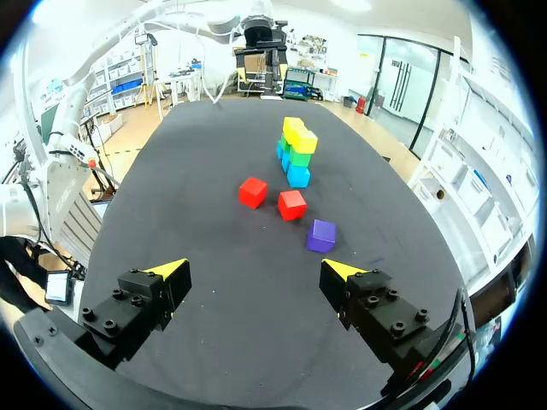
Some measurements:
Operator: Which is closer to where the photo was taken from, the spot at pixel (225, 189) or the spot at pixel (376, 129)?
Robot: the spot at pixel (225, 189)
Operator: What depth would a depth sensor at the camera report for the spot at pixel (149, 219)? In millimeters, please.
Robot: 234 millimetres
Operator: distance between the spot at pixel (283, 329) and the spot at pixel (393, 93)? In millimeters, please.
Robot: 4566 millimetres
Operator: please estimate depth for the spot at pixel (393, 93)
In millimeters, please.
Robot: 2680 millimetres
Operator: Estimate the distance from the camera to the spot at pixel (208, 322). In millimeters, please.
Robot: 149 millimetres
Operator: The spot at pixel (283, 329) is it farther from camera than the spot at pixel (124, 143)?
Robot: nope
